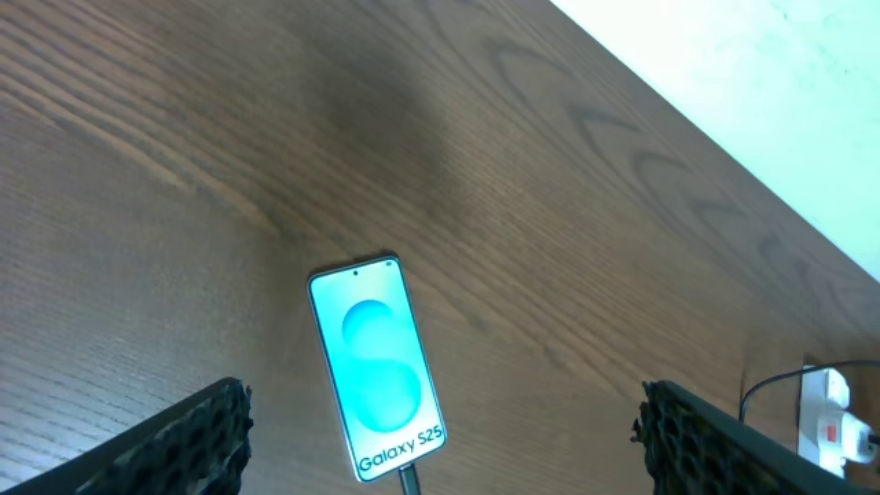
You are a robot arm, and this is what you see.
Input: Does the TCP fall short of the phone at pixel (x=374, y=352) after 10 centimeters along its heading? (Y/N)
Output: Y
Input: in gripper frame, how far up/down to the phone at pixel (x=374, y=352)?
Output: 13.3 centimeters down
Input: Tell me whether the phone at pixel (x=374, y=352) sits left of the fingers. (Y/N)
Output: Y
